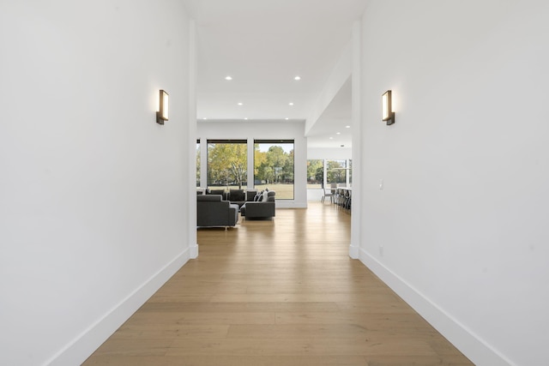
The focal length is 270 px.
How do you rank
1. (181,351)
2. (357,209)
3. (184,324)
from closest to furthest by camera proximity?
(181,351) → (184,324) → (357,209)

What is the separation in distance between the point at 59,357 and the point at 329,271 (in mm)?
2649

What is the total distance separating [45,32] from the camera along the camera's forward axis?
141 cm

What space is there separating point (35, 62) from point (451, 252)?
275 centimetres

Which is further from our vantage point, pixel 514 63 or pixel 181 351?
pixel 181 351

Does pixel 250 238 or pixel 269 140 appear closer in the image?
pixel 250 238

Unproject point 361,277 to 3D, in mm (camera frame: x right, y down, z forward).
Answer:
(1018, 1103, 3143)

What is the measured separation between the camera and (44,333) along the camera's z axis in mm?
1393

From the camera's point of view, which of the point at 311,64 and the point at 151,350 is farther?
the point at 311,64

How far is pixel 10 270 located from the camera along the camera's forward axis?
48.6 inches

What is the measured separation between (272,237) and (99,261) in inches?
147

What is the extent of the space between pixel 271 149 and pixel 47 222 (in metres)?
9.85

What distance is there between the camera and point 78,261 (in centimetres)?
164

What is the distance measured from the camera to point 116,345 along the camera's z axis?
1834mm

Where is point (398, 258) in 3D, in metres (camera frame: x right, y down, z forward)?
(1.24, 0.76, 2.70)

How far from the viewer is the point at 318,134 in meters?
10.4

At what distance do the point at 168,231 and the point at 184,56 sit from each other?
2.33 metres

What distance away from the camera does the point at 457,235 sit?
6.07ft

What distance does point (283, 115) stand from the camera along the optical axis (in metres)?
9.72

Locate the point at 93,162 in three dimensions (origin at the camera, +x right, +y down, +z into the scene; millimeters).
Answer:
(-1192, -135, 1767)

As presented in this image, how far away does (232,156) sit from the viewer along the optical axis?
1095cm

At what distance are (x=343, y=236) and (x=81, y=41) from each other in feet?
16.5

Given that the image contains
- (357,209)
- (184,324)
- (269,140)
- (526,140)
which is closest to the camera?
(526,140)
